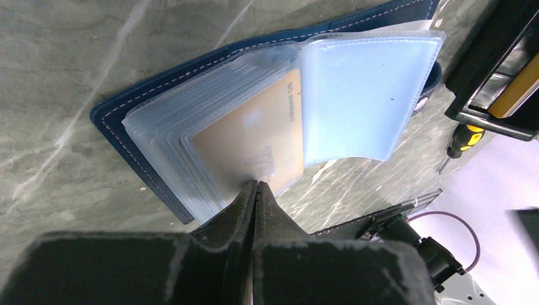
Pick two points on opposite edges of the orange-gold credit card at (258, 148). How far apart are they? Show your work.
Actual span ≈ 5.3 cm
Endpoints: (211, 180), (301, 121)
Apparent span = sqrt((301 - 211)^2 + (180 - 121)^2) = 108 px
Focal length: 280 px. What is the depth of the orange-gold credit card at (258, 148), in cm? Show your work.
Distance = focal length * actual span / apparent span = 280 * 5.3 / 108 = 13.7 cm
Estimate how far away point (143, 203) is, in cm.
15.0
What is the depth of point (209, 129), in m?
0.104
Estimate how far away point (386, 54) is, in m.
0.118
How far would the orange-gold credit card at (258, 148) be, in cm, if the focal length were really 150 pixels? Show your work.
Distance = focal length * actual span / apparent span = 150 * 5.3 / 108 = 7.4 cm
